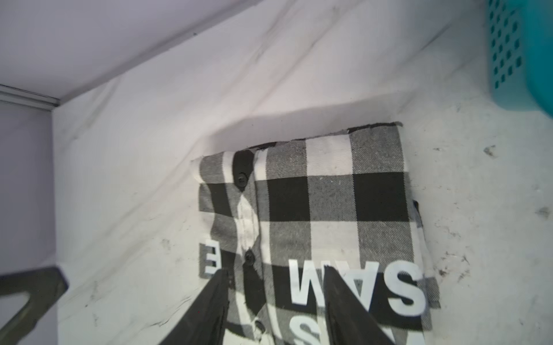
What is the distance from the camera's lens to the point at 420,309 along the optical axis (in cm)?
14.3

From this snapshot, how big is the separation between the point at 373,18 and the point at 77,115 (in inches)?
24.42

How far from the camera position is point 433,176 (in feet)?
0.60

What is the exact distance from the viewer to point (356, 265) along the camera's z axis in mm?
159

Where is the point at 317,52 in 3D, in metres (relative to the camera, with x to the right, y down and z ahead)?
(0.052, -0.128, 0.231)

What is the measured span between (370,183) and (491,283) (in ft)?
0.43

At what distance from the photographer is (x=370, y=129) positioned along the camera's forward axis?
173 mm

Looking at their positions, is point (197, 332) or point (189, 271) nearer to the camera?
point (197, 332)

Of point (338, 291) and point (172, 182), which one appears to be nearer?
point (338, 291)

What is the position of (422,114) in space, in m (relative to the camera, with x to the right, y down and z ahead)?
(0.145, -0.049, 0.189)

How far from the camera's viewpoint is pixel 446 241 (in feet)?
0.58

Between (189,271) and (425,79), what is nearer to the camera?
(425,79)

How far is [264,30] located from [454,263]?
32.1cm

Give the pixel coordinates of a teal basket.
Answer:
(508, 59)

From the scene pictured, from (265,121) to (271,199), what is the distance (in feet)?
0.35

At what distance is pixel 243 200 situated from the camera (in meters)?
0.20

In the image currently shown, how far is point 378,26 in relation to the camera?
206 mm

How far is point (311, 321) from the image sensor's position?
0.17 m
